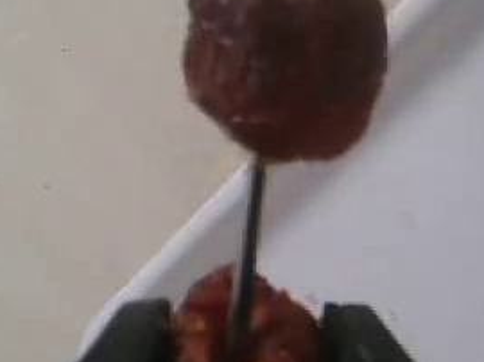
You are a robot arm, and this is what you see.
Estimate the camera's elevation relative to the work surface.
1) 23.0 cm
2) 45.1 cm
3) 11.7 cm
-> 1
